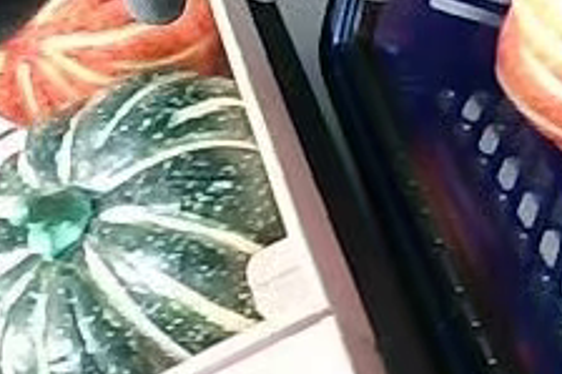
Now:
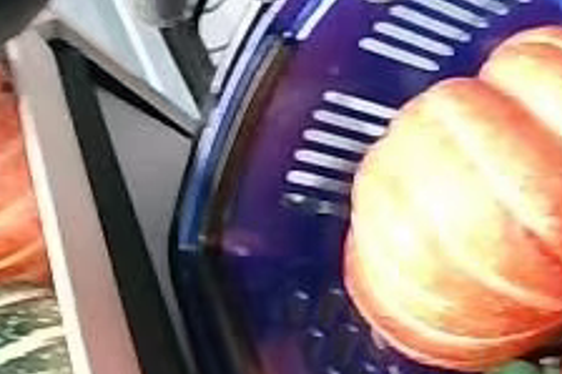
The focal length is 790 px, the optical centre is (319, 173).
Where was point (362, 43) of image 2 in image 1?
out of view
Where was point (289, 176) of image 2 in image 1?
out of view
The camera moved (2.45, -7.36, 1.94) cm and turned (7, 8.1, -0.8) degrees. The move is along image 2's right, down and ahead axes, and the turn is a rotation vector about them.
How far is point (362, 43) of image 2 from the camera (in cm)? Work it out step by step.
Match in image 1: out of view, so can't triangulate
Depth by eye ≈ 46.4 cm
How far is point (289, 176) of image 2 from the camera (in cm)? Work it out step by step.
Match in image 1: out of view, so can't triangulate
Depth by eye ≈ 49.8 cm
